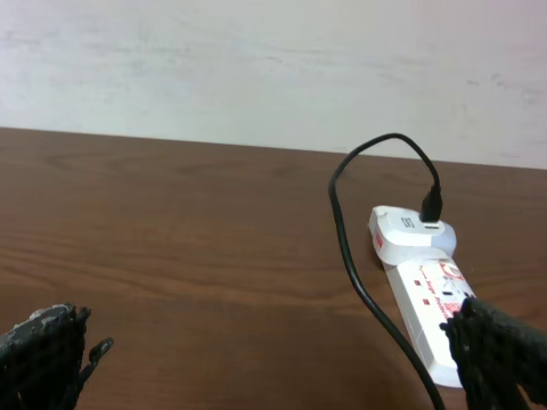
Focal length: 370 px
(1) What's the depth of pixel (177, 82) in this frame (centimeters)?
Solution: 55.7 cm.
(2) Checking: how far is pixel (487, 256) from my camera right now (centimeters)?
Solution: 40.6 cm.
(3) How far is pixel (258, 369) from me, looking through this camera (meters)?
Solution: 0.263 m.
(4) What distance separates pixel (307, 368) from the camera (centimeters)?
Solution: 26.8 cm.
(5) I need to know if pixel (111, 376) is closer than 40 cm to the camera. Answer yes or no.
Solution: Yes.
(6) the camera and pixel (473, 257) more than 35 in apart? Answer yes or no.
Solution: No.
